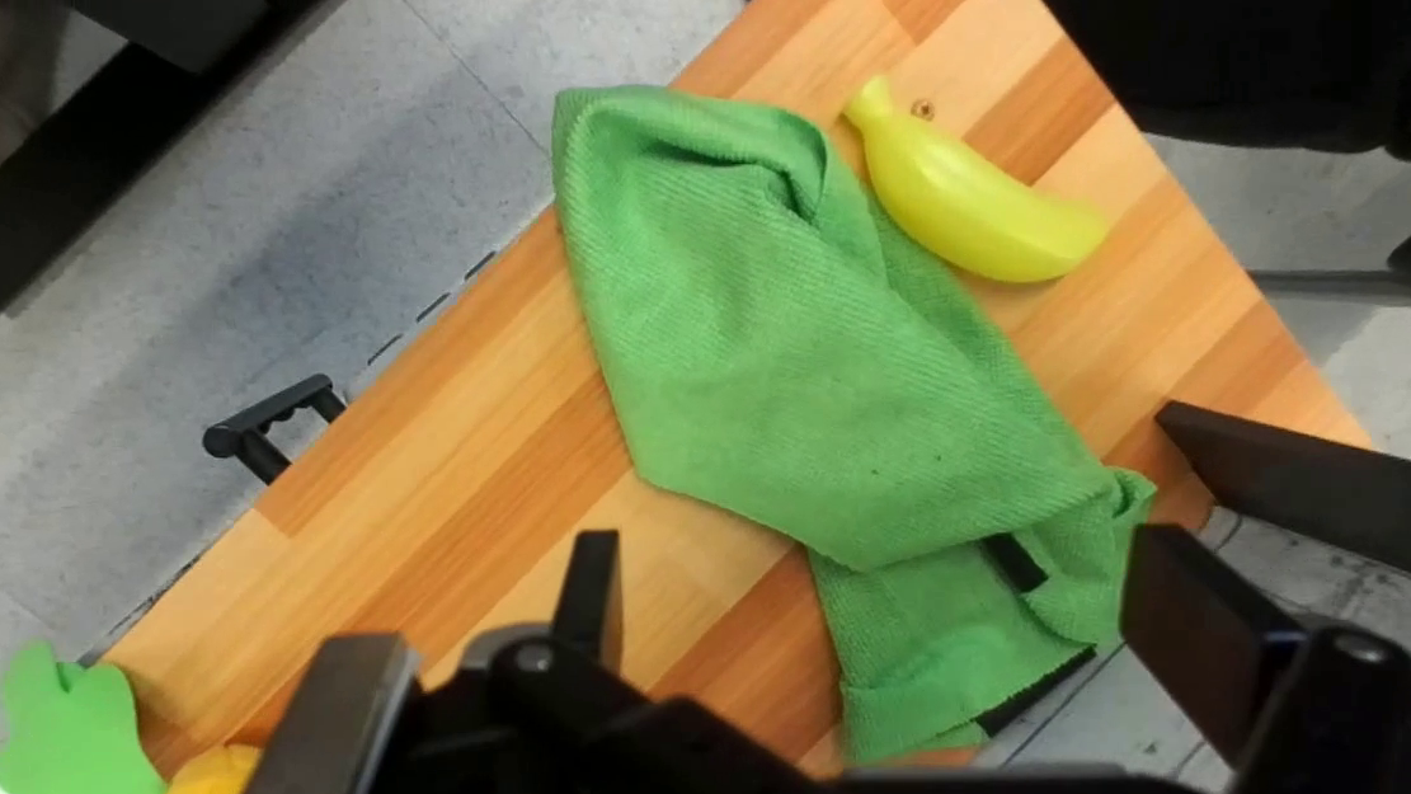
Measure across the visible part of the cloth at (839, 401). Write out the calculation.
Real span ~ 24.4 cm
Edge pixels: (613, 87), (1040, 681)
Span in the image = sqrt((1040 - 613)**2 + (681 - 87)**2) = 732 px
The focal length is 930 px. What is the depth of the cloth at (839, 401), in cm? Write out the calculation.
Depth = focal length * real span / span in the image = 930 * 24.4 / 732 = 31.0 cm
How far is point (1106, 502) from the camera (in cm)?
30.6
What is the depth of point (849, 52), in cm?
29.8
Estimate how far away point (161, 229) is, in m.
0.80
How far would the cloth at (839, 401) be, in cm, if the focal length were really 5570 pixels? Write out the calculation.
Depth = focal length * real span / span in the image = 5570 * 24.4 / 732 = 185.7 cm
